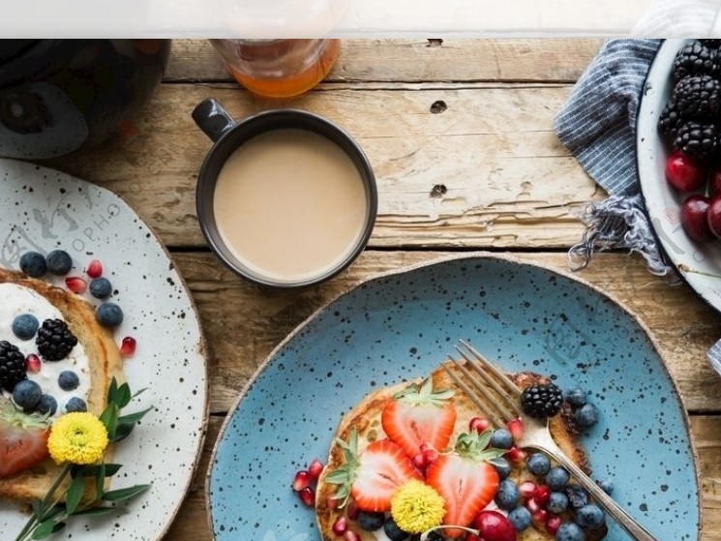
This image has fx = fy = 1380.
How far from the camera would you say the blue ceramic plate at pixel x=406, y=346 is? roughly 31.2 in
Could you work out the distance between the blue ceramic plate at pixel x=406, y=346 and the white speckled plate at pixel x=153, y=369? roughly 5.7 in
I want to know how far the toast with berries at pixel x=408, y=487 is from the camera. roughly 29.8 in
